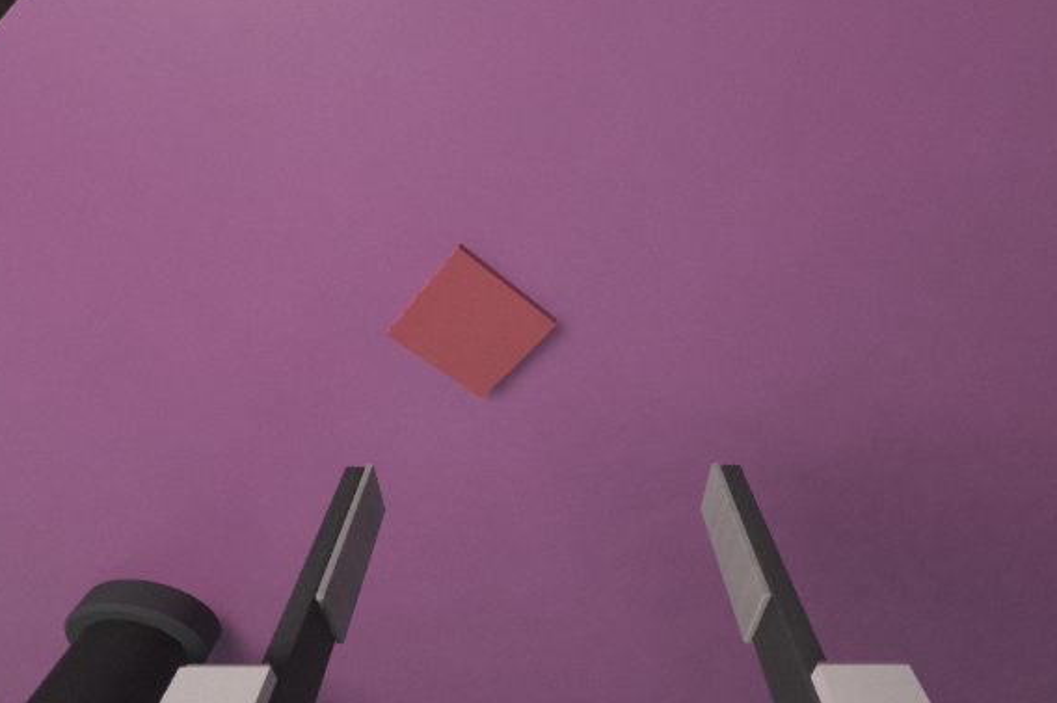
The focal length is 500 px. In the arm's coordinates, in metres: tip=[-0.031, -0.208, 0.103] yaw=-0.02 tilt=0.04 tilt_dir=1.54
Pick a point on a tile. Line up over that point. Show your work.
Tile: at (471, 322)
Where the gripper would land: (541, 303)
Offset right in the picture: about -0.032 m
Offset up in the picture: about -0.007 m
Picture right, in the arm's axes = (cos(yaw), sin(yaw)) = (cos(-0.02), sin(-0.02)) = (1.000, -0.020)
Picture up, in the arm's axes = (-sin(yaw), cos(yaw)) = (0.020, 1.000)
Move = offset right * picture right + offset up * picture up = -0.032 * (1.000, -0.020) + (-0.007) * (0.020, 1.000) = (-0.032, -0.006) m
Goal = tip + move = (-0.031, -0.208) + (-0.032, -0.006) = (-0.063, -0.214) m
Length of the move = sqrt((-0.032)^2 + (-0.006)^2) = 0.033 m
Lined up already (within 0.02 m)? 0.033 >= 0.02, so no
